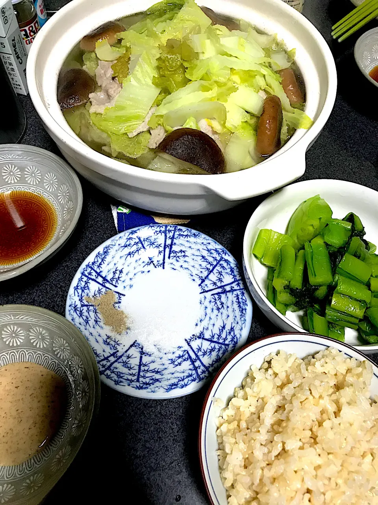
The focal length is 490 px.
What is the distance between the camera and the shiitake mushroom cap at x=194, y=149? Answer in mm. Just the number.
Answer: 410
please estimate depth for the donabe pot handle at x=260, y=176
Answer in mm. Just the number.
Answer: 393
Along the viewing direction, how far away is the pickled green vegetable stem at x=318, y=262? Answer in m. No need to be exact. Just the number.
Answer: 0.43
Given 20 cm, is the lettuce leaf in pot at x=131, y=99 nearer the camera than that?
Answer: No
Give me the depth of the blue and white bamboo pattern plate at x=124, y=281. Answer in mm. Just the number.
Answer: 470
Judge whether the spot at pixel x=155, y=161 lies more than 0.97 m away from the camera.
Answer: No
